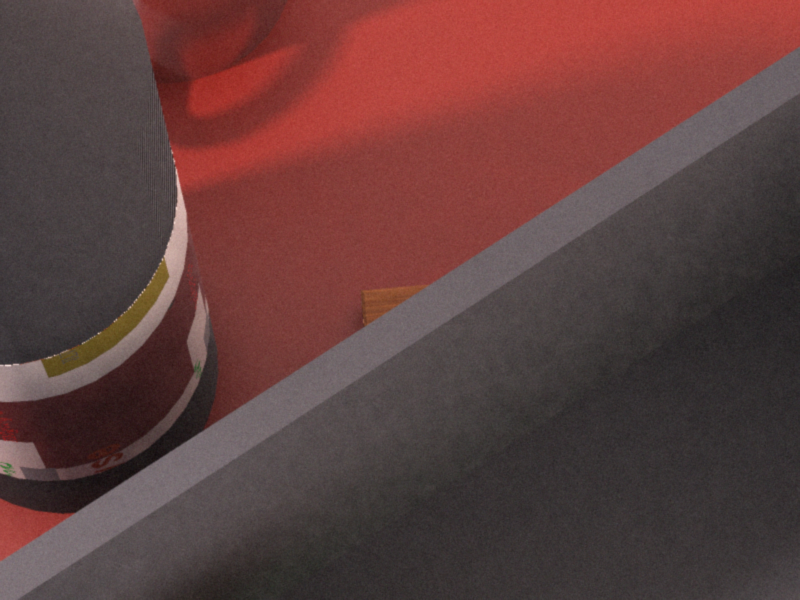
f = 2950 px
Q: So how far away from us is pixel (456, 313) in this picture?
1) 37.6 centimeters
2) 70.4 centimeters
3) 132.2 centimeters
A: 2
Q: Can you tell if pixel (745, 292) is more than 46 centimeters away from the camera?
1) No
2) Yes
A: 2
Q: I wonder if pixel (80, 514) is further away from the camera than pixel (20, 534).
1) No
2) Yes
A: 1
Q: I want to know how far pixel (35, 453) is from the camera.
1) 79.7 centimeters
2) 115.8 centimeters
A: 1
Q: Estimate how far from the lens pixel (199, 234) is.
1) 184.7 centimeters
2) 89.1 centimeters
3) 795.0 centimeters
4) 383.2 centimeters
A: 2
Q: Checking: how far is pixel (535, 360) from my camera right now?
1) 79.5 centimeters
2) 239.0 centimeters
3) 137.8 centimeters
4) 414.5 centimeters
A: 1
